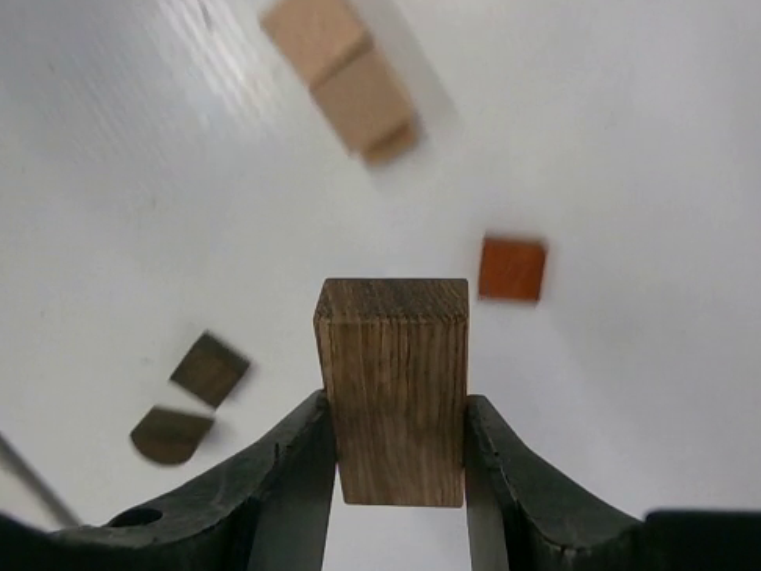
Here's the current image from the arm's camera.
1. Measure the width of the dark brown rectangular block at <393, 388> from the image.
2.9 cm.
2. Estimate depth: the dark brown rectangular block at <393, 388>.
12.9 cm.
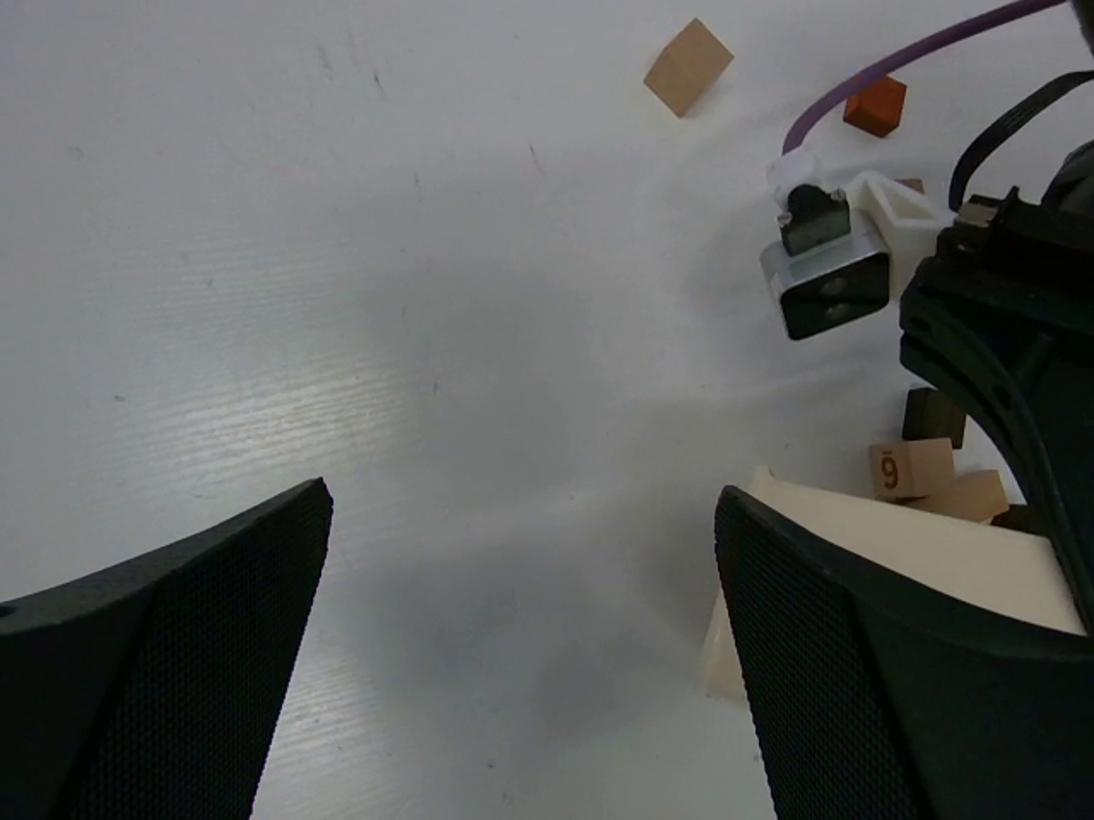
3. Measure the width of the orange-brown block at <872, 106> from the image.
3.0 cm.
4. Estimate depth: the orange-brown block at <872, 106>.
39.2 cm.
